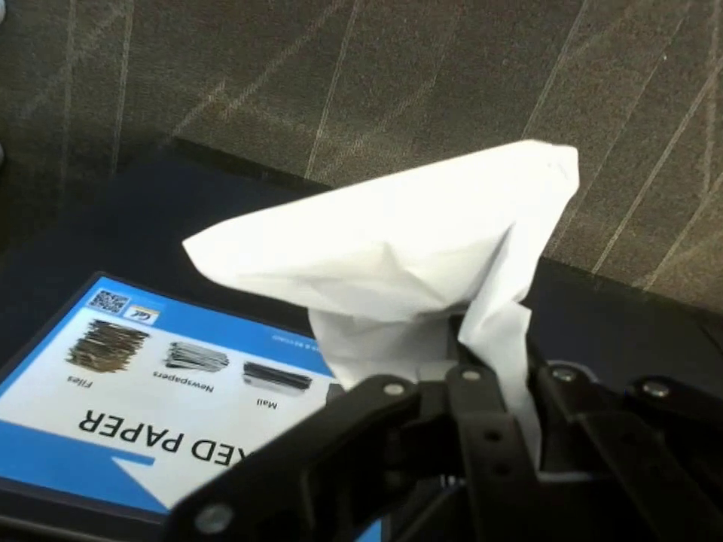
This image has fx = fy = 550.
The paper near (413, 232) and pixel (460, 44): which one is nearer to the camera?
paper near (413, 232)
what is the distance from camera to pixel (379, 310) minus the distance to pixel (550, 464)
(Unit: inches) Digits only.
1.5
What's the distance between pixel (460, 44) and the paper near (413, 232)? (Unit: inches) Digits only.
29.1
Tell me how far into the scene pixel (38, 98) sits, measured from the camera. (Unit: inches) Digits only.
34.5
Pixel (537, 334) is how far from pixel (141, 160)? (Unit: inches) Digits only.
22.5
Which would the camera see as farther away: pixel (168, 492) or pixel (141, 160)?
pixel (141, 160)
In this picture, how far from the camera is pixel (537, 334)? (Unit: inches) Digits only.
27.5
